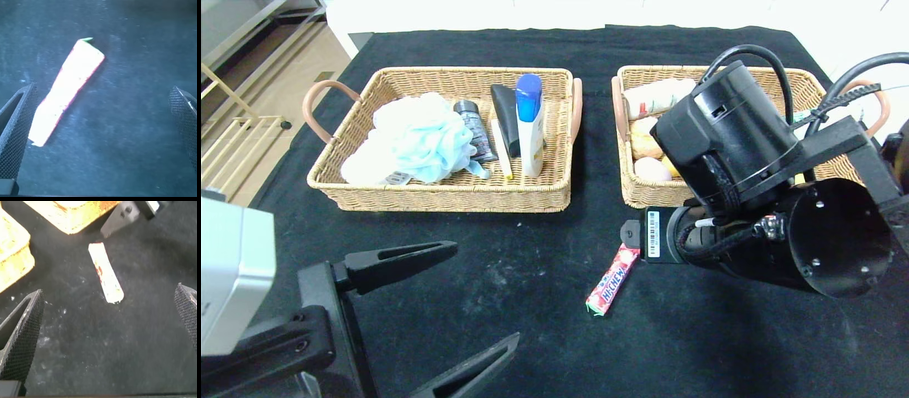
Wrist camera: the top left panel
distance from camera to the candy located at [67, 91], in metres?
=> ~0.188 metres.
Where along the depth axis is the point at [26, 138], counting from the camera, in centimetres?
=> ~10.1 centimetres.
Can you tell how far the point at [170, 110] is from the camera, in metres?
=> ~0.206 metres.
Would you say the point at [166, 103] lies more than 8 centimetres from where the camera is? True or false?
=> True.
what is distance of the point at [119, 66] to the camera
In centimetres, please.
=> ~19.8 centimetres.
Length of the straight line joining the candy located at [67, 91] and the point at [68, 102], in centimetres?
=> ~1.2 centimetres.
